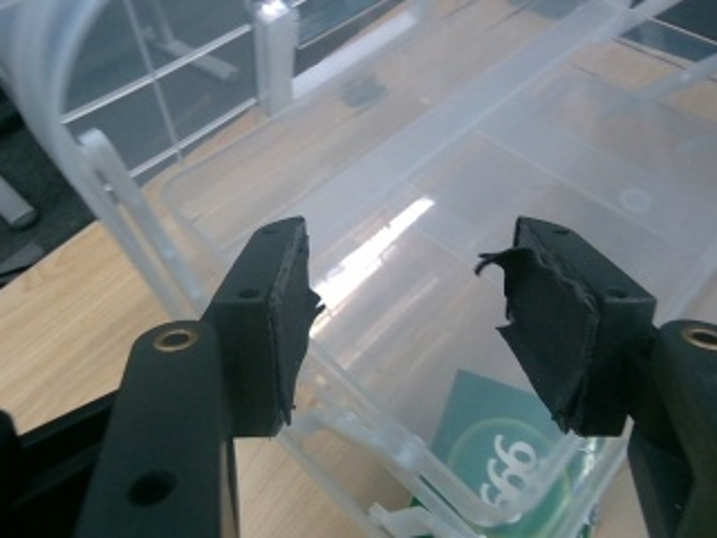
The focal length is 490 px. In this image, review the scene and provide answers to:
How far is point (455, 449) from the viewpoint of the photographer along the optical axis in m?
0.228

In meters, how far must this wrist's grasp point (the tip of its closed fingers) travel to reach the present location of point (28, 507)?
0.076

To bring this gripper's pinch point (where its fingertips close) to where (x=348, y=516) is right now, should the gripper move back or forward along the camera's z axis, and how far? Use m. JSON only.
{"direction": "forward", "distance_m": 0.179}

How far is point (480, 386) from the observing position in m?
0.244

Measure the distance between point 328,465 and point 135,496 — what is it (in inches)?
10.73

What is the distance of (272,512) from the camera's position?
29.1 cm

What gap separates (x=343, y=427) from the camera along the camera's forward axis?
0.303 m

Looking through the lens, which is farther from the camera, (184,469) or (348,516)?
(348,516)

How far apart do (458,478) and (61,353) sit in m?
0.304

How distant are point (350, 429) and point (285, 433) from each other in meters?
0.045

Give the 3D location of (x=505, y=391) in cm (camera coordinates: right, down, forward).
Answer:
(7.4, 6.1, 24.2)

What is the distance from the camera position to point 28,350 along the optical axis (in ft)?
1.210

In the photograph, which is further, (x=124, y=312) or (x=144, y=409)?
(x=124, y=312)

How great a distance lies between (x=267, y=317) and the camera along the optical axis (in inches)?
3.13

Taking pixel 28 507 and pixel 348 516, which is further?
pixel 348 516

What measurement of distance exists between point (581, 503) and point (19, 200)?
161.1cm

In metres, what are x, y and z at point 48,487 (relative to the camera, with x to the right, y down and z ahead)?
(-0.040, 0.028, 0.063)

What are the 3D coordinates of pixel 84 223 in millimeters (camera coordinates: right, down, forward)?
(-765, -128, 1381)

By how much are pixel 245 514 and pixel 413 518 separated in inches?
4.89

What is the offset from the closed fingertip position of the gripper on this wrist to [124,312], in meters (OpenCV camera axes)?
(-0.190, 0.038, 0.275)

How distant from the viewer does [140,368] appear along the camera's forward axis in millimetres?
68

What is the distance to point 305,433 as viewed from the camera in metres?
0.314

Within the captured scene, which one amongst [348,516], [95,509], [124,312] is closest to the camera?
[95,509]

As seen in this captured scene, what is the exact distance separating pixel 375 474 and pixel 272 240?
23.9 cm

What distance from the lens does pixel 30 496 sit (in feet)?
0.203

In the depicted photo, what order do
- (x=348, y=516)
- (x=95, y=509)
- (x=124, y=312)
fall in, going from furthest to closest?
(x=124, y=312), (x=348, y=516), (x=95, y=509)
